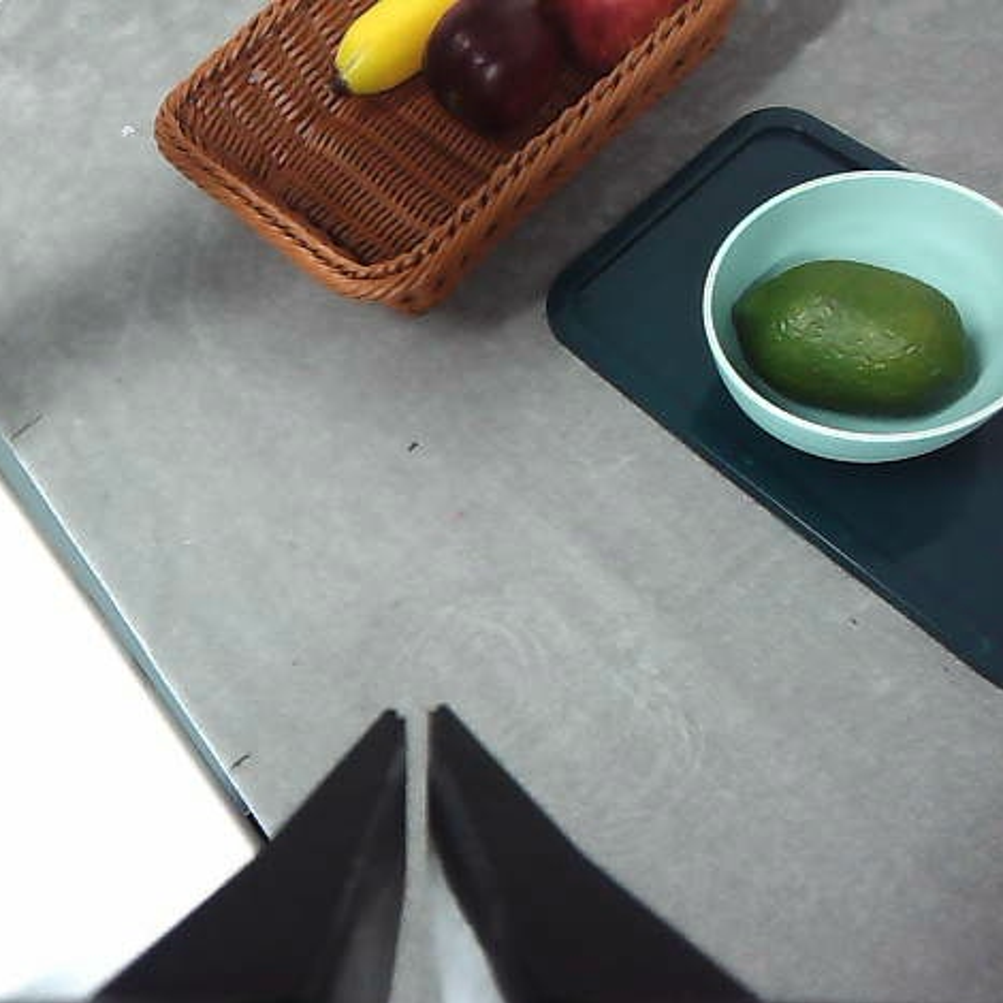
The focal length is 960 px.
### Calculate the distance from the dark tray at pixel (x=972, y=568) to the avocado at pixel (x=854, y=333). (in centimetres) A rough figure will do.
10 centimetres

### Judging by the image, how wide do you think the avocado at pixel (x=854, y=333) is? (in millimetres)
57 millimetres

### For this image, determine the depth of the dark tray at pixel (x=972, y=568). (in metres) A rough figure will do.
0.36 metres

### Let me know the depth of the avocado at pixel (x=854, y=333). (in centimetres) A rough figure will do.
36 centimetres

